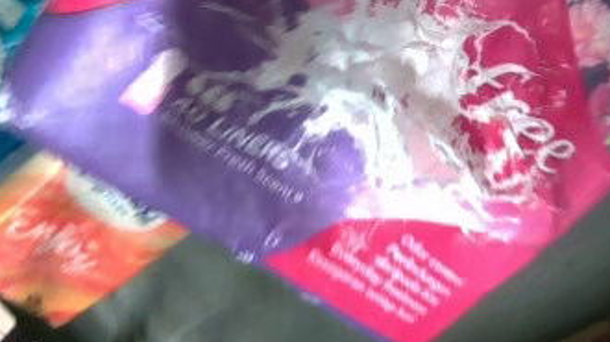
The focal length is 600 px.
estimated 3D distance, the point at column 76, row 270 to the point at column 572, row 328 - 16 centimetres
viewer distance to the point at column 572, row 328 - 20 centimetres
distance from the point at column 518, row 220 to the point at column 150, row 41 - 9 centimetres
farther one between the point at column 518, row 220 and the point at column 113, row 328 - the point at column 113, row 328
